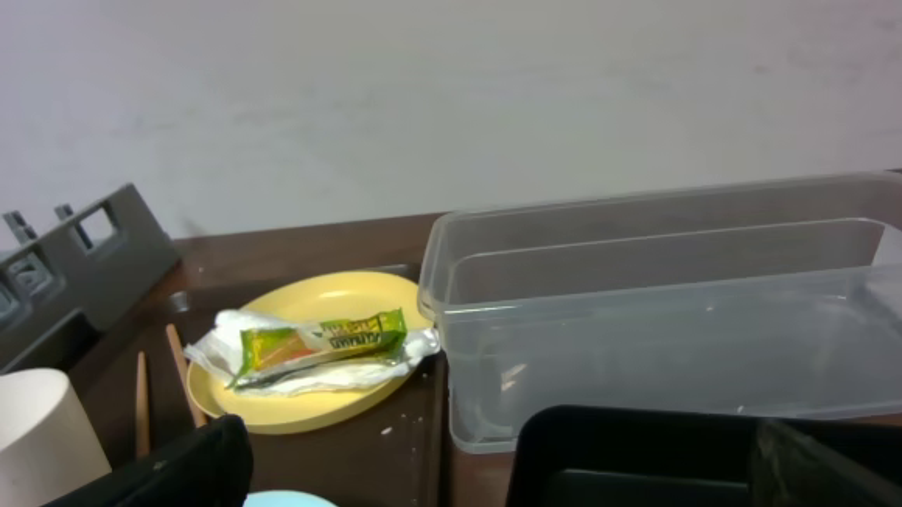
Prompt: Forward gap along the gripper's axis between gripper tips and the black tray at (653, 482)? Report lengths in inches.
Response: 5.2 in

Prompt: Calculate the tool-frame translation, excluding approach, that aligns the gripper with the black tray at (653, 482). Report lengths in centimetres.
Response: right by 8.7 cm, down by 14.4 cm

